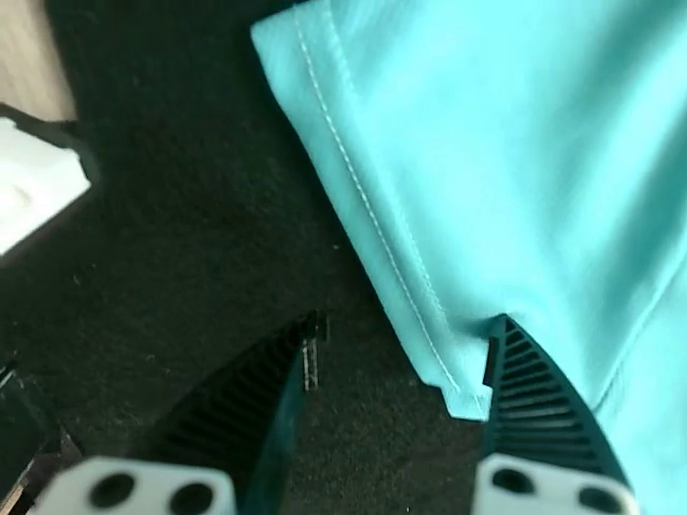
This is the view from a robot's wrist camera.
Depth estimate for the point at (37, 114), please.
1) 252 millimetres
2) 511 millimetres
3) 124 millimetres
3)
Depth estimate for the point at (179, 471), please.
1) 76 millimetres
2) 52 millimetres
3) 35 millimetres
1)
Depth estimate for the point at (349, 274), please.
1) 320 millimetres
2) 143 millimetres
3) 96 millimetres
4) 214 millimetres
2)
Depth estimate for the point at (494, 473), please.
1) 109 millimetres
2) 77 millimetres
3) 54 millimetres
2)
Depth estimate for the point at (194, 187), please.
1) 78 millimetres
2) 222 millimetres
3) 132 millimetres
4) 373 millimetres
3)
